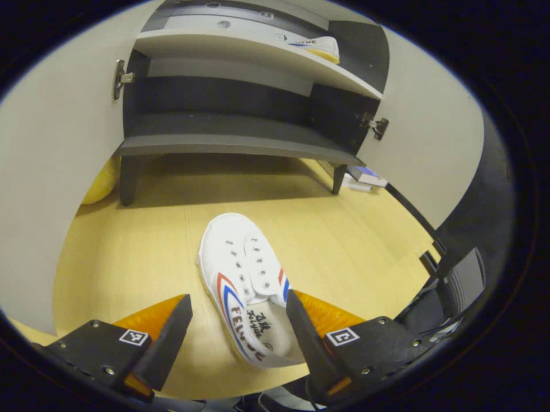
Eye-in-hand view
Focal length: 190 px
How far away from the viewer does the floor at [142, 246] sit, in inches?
about 7.7 in
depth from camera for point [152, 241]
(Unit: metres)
about 0.209 m
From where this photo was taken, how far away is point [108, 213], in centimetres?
about 20.7 cm
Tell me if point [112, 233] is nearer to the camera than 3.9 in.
no
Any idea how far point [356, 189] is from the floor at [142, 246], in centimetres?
about 58.8 cm
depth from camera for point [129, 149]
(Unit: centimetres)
about 16.6 cm
